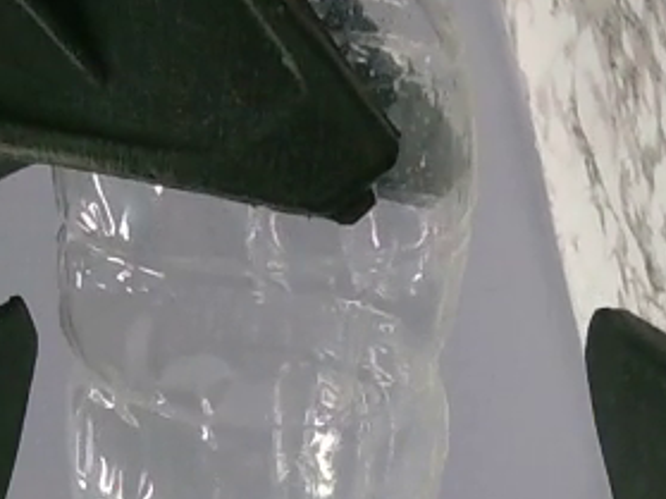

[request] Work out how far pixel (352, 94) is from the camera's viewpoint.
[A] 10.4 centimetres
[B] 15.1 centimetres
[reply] [A]
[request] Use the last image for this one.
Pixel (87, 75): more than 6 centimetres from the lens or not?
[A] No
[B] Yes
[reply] [B]
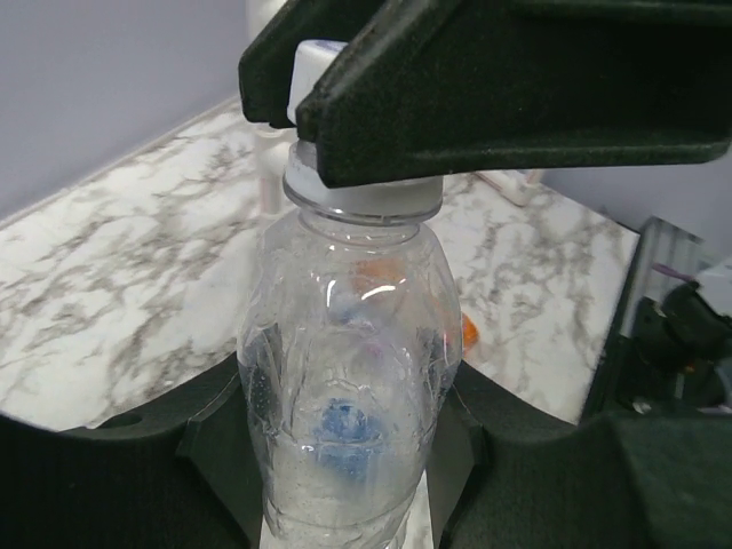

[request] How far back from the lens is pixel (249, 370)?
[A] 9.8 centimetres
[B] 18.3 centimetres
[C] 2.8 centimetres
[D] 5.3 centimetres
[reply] [A]
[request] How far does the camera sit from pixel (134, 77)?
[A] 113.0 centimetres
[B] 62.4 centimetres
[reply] [B]
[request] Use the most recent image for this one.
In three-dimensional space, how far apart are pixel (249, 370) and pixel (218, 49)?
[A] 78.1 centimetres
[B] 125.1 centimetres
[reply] [A]
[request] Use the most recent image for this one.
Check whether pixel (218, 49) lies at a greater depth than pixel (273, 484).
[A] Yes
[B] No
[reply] [A]
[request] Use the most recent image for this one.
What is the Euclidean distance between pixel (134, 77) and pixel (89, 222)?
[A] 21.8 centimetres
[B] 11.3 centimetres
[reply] [A]
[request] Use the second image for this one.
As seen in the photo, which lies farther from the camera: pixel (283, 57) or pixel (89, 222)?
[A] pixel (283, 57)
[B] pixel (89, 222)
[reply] [B]
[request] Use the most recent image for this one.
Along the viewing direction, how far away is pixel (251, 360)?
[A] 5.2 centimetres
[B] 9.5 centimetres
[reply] [B]
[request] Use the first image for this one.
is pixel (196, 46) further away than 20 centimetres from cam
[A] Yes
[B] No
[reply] [B]
